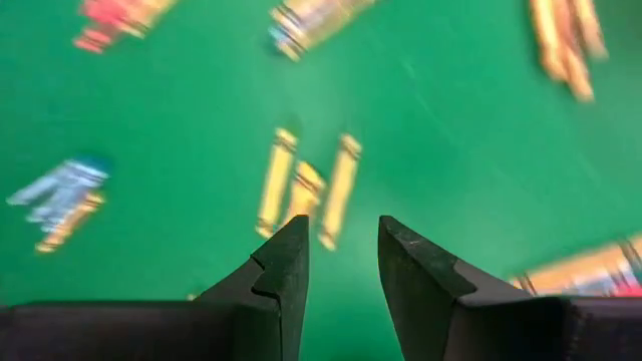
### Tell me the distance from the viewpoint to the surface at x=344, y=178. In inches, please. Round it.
around 9 in

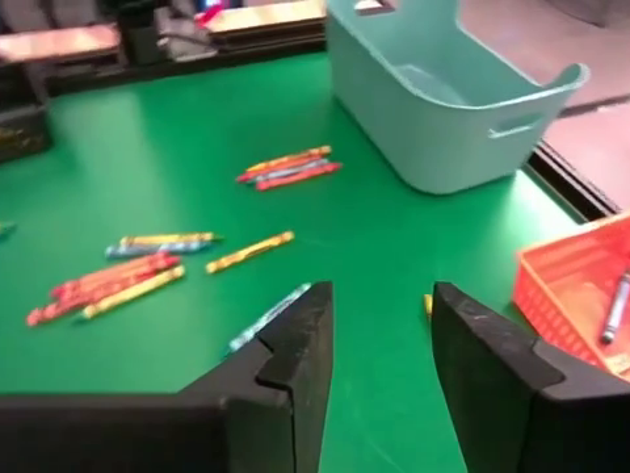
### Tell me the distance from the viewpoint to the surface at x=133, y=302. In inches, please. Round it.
around 14 in

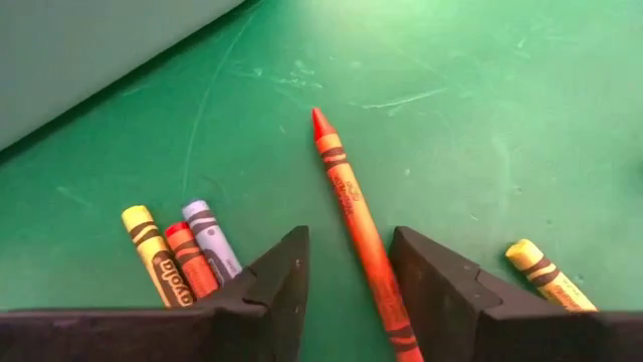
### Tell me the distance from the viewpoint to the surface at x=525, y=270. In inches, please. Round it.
around 4 in

